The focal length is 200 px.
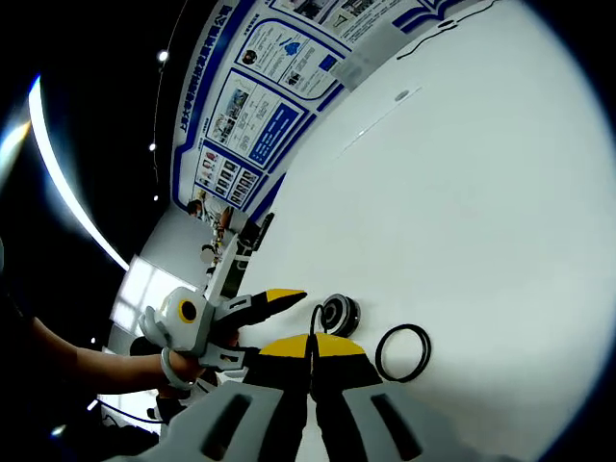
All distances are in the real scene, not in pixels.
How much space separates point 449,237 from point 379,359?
11.0cm

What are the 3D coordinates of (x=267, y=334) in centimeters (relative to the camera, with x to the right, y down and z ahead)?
(-7.8, 16.8, 31.9)

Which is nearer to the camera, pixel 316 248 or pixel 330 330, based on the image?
pixel 330 330

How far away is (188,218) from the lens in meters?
4.31

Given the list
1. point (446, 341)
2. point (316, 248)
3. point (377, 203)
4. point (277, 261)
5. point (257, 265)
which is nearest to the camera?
point (446, 341)

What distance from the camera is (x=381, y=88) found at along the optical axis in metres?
0.47

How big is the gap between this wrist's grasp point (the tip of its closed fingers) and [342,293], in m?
0.10

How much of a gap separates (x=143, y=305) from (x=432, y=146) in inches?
200.63

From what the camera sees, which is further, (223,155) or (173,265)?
(173,265)

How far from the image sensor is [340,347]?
0.290 ft

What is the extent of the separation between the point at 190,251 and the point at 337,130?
460.5 centimetres

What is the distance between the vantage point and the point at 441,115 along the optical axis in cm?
19.6

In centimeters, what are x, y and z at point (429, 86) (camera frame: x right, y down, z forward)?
(21.5, -27.6, 24.6)

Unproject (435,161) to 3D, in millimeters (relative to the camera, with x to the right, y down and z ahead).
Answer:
(134, -83, 180)

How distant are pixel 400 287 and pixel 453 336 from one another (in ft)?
0.21

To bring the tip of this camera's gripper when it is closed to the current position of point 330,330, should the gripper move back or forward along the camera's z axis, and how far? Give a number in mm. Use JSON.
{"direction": "forward", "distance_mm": 46}

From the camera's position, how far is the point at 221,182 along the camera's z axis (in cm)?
326.0

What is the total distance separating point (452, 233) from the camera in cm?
13.2

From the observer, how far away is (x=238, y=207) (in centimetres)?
378.8

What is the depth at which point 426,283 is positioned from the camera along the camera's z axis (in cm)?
13.4

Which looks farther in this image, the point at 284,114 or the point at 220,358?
the point at 284,114

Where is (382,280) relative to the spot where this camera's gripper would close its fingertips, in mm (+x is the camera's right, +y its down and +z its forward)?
(61, -22, 51)

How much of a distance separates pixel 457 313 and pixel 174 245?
5091 mm

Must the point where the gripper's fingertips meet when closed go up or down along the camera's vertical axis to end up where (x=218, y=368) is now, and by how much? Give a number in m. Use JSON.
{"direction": "down", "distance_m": 0.086}

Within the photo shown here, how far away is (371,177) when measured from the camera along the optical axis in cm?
28.3

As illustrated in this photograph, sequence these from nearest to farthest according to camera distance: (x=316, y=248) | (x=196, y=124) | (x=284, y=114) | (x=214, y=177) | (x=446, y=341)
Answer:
(x=446, y=341)
(x=316, y=248)
(x=284, y=114)
(x=196, y=124)
(x=214, y=177)

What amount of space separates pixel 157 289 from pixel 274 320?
15.493ft
